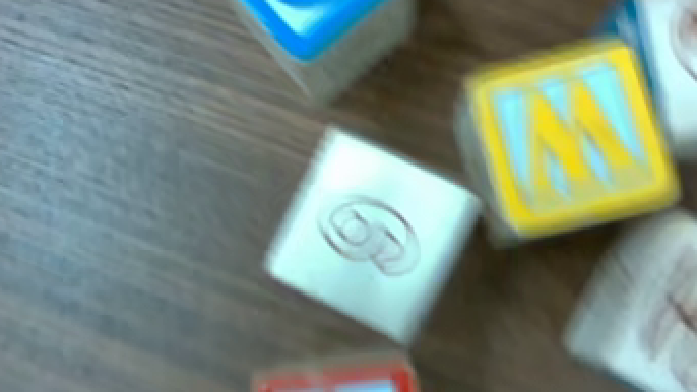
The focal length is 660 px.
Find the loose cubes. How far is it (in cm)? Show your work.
Position in the image: (372, 236)
Opposite edges: (297, 197), (449, 274)
Apparent span = √((449 − 297)² + (274 − 197)²) = 170 px
True span ≈ 3.2 cm
Distance from the camera = focal length × true span / apparent span = 660 × 3.2 / 170 = 12.4 cm
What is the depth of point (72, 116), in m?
0.164
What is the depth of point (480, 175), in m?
0.131
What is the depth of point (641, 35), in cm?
12.1
